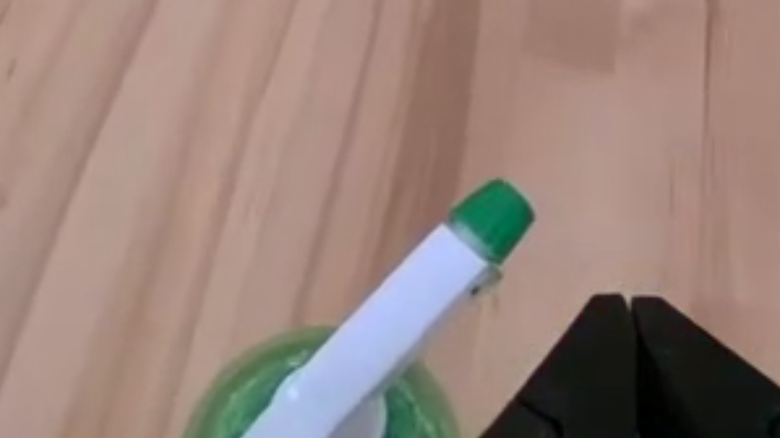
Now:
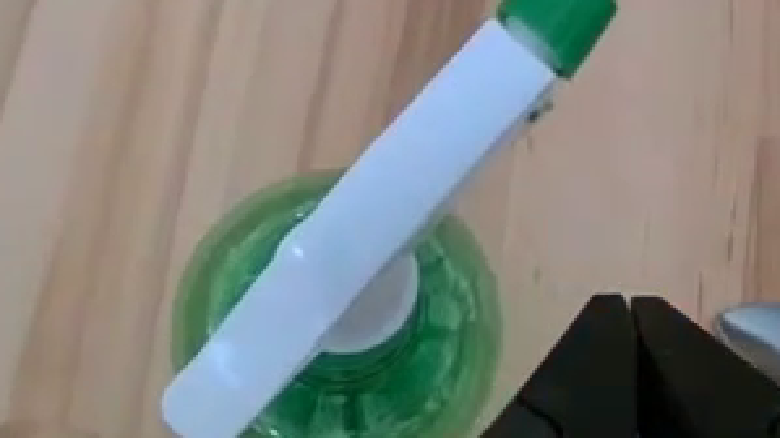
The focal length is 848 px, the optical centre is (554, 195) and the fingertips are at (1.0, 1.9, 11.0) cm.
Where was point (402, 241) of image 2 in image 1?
[374, 384]
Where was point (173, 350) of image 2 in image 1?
out of view
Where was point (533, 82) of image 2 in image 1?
[471, 268]
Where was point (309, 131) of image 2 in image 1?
[302, 295]
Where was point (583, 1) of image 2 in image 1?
[508, 212]
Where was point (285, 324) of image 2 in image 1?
out of view
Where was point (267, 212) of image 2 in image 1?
[265, 361]
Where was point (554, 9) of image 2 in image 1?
[488, 216]
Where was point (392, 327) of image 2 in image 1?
out of view
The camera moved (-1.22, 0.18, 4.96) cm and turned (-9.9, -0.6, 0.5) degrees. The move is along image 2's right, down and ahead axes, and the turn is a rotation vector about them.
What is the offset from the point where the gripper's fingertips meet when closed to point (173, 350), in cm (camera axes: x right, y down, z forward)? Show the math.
Match in image 1: out of view, so can't triangulate
Depth: about 23.9 cm
Right of the camera = (x - centre x) * depth / focal length = (173 - 554) * 23.9 / 848 = -10.7 cm
Down from the camera = (y - centre y) * depth / focal length = (350 - 195) * 23.9 / 848 = 4.4 cm
Offset = (right, down, depth) - fingertips = (-10.7, 4.4, 23.9) - (1.0, 1.9, 11.0) = (-11.7, 2.5, 12.9) cm
Would the fingertips close on that exact spot? no
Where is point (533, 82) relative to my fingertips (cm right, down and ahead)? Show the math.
Match in image 1: (471, 268)
Lens distortion: small
Corrected for the turn = (471, 268) rotated by (9.9, 0.6, -0.5) degrees = (480, 122)
Disparity in x = 480 - 533 = -53 px
Pixels from centre = 480 - 554 = -74 px
Depth = (focal length * move right - pixels from centre * move ahead) / disparity = (848 * (-1.22) - (-74) * 4.96) / (-53) = (-1034.56 - (-367.04)) / (-53) = -667.52 / (-53) = 12.6 cm
Right of the camera = (x - centre x) * depth / focal length = (533 - 554) * 12.6 / 848 = -0.3 cm
Down from the camera = (y - centre y) * depth / focal length = (82 - 195) * 12.6 / 848 = -1.7 cm
Offset = (right, down, depth) - fingertips = (-0.3, -1.7, 12.6) - (1.0, 1.9, 11.0) = (-1.3, -3.6, 1.6) cm
Would the fingertips close on that exact spot? no
